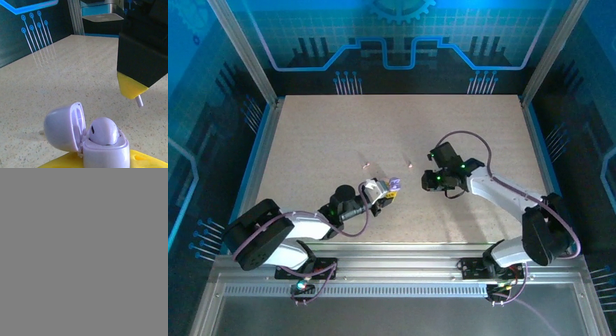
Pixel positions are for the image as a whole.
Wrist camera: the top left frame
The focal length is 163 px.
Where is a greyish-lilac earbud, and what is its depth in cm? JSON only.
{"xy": [104, 131], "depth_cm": 6.5}
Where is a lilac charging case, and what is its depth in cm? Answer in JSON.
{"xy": [107, 167], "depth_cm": 6.1}
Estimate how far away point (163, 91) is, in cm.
34.7
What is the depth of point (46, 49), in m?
0.653
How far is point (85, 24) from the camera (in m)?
0.796
